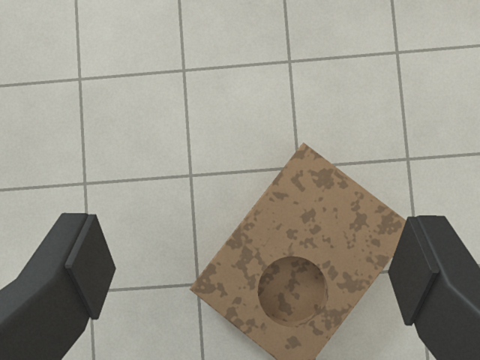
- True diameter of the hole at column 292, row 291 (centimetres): 2.4
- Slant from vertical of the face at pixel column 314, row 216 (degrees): 90
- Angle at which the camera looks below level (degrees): 86
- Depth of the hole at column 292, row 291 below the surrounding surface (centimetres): 0.6
